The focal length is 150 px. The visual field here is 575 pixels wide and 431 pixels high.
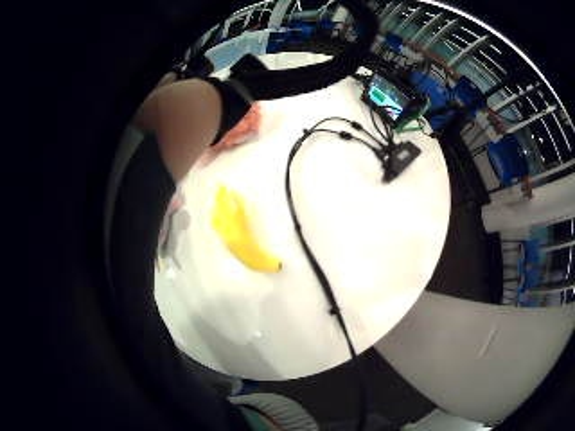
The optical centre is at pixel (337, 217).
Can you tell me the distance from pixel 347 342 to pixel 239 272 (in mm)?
183

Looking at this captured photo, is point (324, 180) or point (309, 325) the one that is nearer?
point (309, 325)

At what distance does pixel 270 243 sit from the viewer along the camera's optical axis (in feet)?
0.612

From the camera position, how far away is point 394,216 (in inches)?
9.43

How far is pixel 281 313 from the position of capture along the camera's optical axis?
16.3cm

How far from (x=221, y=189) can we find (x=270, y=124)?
0.153 meters

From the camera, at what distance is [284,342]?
0.493 feet

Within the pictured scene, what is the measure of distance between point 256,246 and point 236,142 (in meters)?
0.191

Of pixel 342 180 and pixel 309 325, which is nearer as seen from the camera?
pixel 309 325

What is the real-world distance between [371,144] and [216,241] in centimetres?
32.3

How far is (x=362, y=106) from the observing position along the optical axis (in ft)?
0.991

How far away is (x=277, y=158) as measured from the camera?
0.710 feet

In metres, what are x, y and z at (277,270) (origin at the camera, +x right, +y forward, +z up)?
(-0.073, 0.165, -0.065)

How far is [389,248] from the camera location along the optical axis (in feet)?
0.732

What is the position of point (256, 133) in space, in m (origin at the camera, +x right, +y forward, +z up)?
(-0.149, 0.215, 0.154)

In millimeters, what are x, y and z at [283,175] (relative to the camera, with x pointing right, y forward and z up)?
(-84, 213, 66)

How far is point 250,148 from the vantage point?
207 millimetres

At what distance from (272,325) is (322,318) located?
7.3 cm

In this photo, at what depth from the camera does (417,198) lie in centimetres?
26.2

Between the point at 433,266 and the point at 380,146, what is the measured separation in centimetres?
26.4
